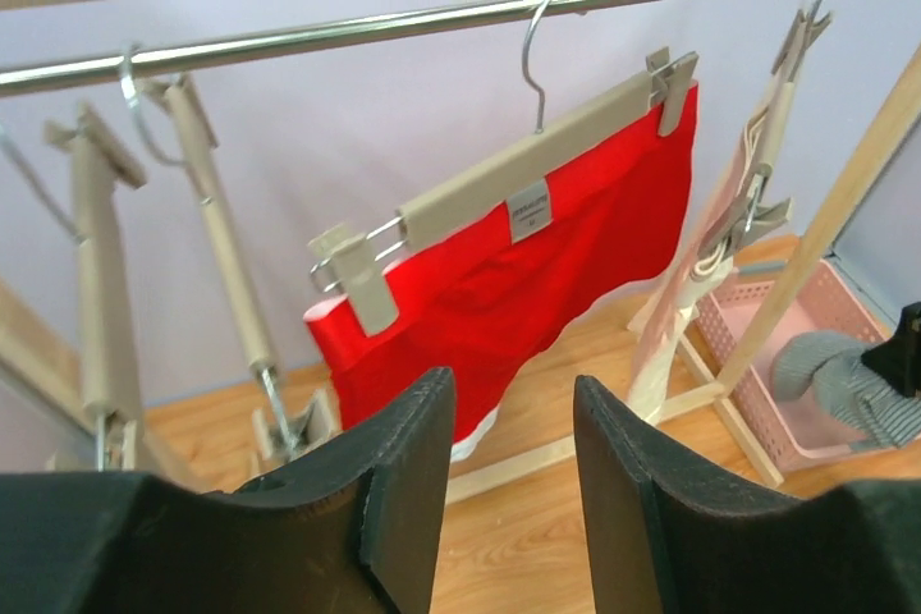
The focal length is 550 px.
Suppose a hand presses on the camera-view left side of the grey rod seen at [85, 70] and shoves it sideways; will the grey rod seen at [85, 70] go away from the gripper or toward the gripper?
toward the gripper
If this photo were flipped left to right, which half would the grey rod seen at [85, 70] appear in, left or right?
right
